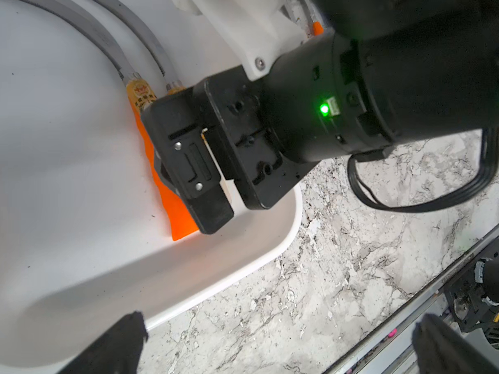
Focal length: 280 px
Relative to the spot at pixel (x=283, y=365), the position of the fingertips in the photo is higher.
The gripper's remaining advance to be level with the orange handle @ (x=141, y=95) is 0.19 m.
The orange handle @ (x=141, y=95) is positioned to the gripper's left.
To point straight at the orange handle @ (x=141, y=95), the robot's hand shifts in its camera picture up.
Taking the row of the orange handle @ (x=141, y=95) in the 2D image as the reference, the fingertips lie below it.
